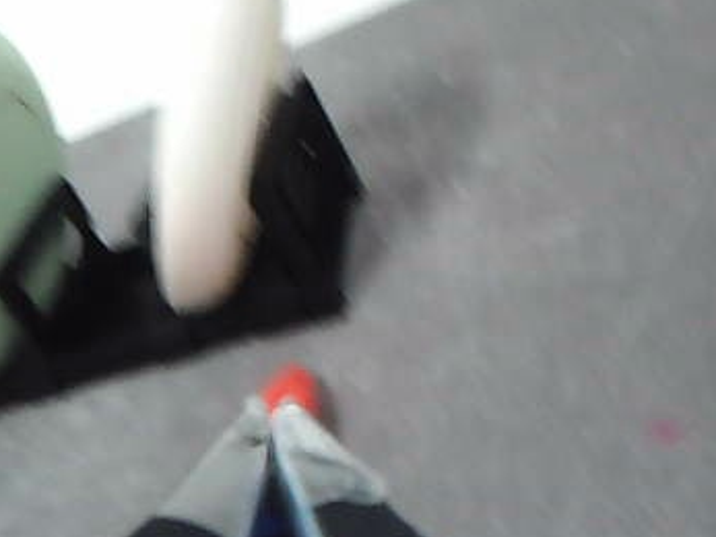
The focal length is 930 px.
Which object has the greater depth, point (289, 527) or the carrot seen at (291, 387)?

The carrot seen at (291, 387)

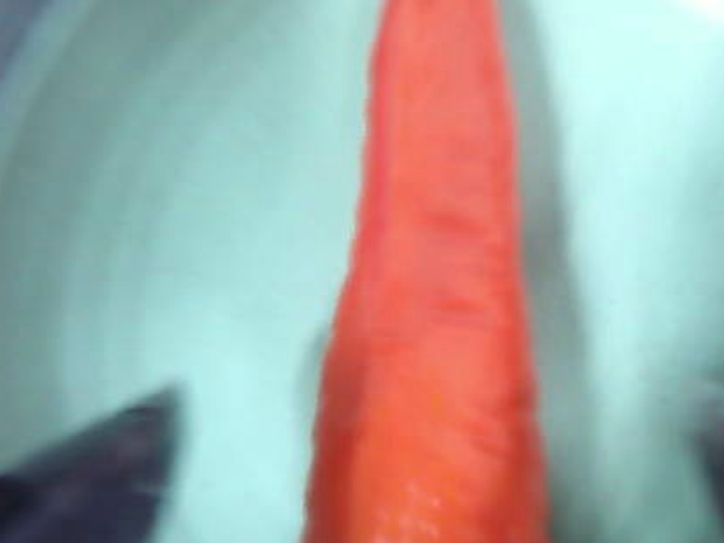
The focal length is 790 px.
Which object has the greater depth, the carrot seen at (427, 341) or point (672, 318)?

Point (672, 318)

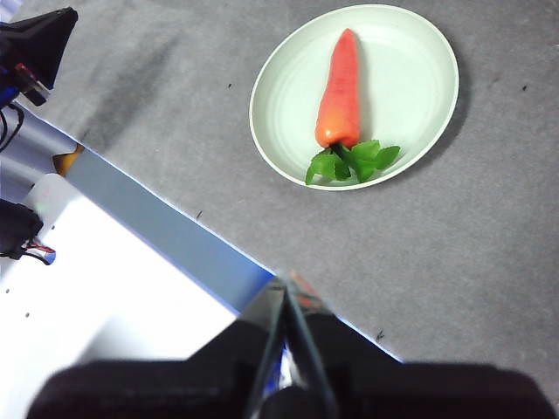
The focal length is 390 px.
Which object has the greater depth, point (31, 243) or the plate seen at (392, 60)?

Point (31, 243)

